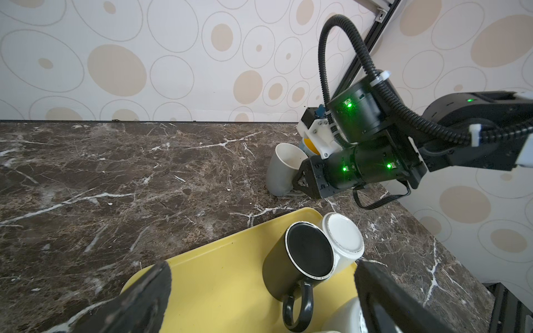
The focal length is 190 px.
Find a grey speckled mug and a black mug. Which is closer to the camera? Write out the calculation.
Grey speckled mug: at (280, 164), depth ≈ 38.5 cm
Black mug: at (298, 265), depth ≈ 24.2 cm
Depths: 24.2 < 38.5
Closer: black mug
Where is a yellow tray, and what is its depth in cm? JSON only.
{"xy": [221, 299], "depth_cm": 27.1}
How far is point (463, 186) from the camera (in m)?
0.545
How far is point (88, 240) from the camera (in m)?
0.268
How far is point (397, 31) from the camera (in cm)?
63.2
